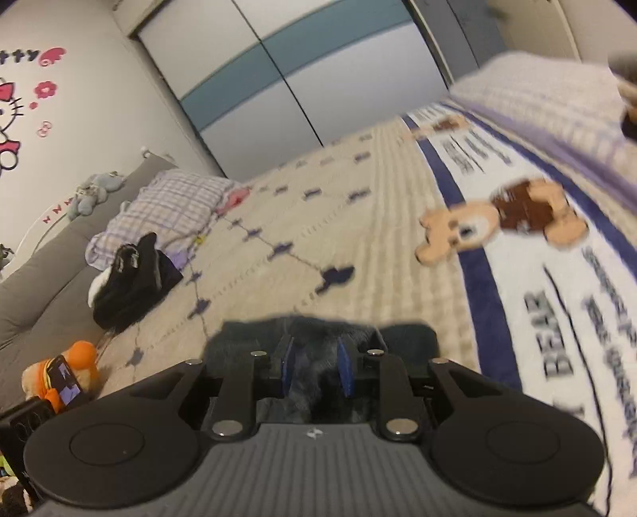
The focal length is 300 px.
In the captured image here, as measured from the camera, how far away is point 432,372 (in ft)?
0.266

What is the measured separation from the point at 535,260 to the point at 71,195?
5.316 feet

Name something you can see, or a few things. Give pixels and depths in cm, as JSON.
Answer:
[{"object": "black bag", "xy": [131, 278], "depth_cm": 71.7}]

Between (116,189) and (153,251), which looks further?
(116,189)

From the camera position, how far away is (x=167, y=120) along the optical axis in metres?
1.716

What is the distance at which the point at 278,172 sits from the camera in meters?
1.335

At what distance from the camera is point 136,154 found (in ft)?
4.694

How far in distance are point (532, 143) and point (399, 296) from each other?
45.7cm

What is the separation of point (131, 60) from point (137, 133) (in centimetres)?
71.7

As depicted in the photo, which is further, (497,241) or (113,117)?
(113,117)

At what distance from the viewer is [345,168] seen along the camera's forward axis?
874mm

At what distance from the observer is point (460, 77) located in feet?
8.403

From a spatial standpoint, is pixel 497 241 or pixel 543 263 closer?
pixel 543 263

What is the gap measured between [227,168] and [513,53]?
6.476 feet

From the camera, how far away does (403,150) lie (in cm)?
75.3

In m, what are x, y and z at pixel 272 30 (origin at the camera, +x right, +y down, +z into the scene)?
(-0.252, -1.456, 1.341)

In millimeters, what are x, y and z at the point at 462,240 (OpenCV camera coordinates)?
(190, -39, 346)

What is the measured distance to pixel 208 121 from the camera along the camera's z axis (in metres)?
1.809
